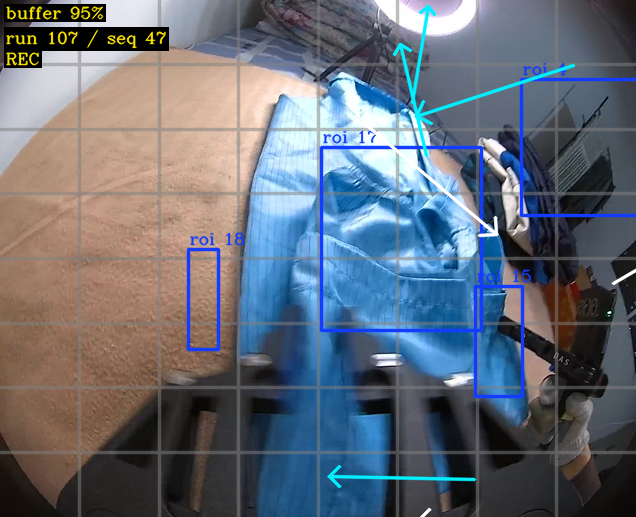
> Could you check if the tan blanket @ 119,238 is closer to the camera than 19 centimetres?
yes
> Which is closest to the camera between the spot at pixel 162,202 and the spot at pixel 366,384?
the spot at pixel 366,384
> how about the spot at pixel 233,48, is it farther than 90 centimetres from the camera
no
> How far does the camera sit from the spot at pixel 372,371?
about 7.4 centimetres
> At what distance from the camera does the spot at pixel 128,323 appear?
about 10.1 centimetres
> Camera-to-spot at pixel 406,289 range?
about 16.3 centimetres
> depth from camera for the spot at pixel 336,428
about 10.6 centimetres
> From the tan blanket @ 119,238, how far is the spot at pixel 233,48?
about 61.6 centimetres
